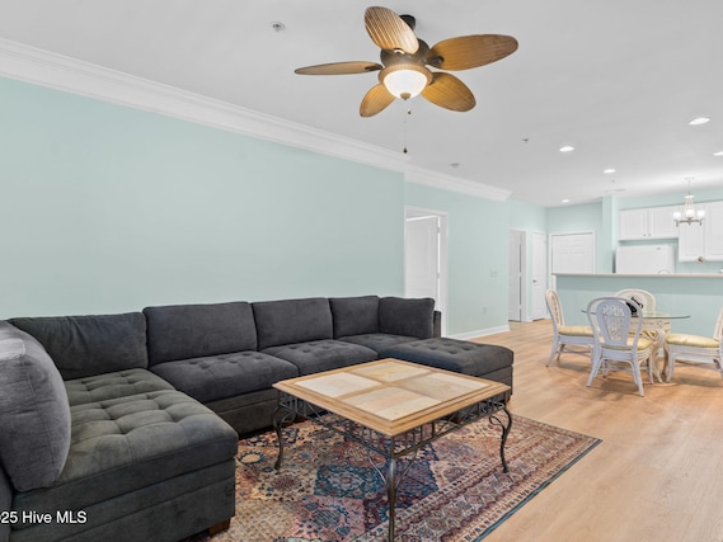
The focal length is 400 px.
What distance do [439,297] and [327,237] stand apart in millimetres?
2452

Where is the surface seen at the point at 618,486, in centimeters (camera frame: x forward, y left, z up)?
(212, -141, -119)

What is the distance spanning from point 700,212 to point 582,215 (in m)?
2.65

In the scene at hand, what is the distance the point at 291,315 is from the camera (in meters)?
3.77

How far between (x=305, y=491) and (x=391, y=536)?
63cm

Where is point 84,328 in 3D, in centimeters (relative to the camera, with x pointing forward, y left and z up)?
(278, 188, -39)

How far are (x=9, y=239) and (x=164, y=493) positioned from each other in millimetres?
2260

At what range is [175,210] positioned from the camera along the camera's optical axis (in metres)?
3.45

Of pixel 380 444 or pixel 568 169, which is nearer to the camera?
pixel 380 444

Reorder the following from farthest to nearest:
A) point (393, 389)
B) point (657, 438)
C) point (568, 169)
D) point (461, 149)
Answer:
point (568, 169) → point (461, 149) → point (657, 438) → point (393, 389)

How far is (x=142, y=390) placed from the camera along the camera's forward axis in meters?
2.36

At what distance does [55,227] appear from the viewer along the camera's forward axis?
295 centimetres

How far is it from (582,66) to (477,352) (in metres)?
2.30

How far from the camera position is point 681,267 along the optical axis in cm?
701

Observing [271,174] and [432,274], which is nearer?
[271,174]

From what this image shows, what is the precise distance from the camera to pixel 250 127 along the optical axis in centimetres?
384

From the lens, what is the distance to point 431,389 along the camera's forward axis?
2.22 meters

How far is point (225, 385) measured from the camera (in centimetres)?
267

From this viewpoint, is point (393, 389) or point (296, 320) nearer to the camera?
point (393, 389)

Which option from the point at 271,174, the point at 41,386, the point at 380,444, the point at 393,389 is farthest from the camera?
the point at 271,174

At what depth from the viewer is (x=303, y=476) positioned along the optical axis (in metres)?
2.26

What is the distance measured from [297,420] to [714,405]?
3.59 metres

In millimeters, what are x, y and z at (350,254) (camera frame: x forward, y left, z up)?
(4666, 130, 195)
